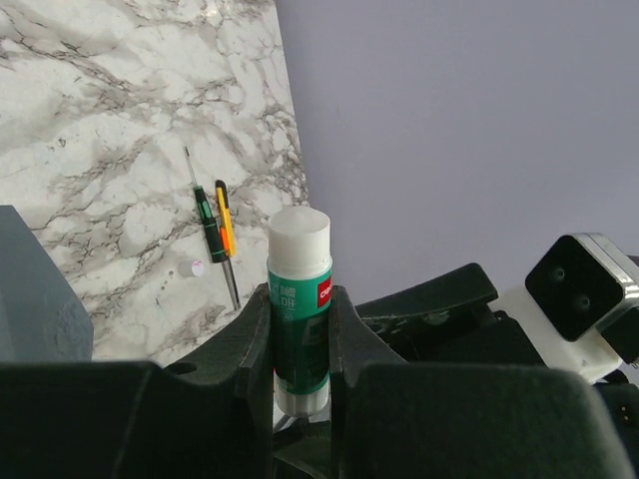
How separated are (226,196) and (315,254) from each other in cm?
43.9

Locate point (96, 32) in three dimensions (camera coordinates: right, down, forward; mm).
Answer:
(-223, -209, 381)

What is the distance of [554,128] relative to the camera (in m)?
0.603

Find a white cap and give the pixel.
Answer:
[299,240]

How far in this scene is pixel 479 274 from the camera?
0.203 meters

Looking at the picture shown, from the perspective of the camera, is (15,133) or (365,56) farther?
(365,56)

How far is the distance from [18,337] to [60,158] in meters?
0.153

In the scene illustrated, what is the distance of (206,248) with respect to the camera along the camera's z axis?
0.493 m

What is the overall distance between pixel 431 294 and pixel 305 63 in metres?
0.677

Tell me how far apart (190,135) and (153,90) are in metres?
0.066

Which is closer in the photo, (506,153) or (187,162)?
(187,162)

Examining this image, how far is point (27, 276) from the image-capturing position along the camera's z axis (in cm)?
29.9

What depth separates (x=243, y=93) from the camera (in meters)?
0.597

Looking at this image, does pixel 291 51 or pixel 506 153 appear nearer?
pixel 506 153

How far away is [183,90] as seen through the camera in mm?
482

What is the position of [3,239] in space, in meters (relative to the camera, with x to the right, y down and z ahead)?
(-0.240, -0.003, 0.291)

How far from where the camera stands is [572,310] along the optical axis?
0.190m

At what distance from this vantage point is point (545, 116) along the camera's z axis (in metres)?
0.605
